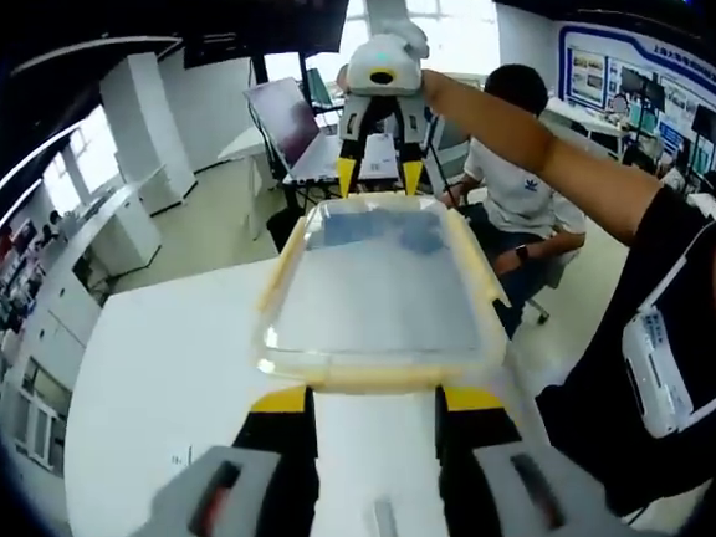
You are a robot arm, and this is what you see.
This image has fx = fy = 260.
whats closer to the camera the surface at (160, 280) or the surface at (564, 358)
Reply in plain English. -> Of the surface at (160, 280) and the surface at (564, 358), nearest the camera position is the surface at (564, 358).
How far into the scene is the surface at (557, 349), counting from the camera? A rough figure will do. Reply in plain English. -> Relative to the camera, the surface at (557, 349) sits at a depth of 3 feet.
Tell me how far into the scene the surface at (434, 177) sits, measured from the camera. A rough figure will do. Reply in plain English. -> From the look of it, the surface at (434, 177) is 5 feet from the camera.
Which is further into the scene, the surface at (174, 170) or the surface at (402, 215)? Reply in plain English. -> Between the surface at (174, 170) and the surface at (402, 215), the object deeper in the scene is the surface at (174, 170).
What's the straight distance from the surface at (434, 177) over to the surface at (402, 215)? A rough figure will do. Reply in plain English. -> Measured in 3D, the distance from the surface at (434, 177) to the surface at (402, 215) is 4 feet.
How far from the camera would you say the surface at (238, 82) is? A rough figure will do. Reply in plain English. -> The surface at (238, 82) is at a depth of 10 feet.
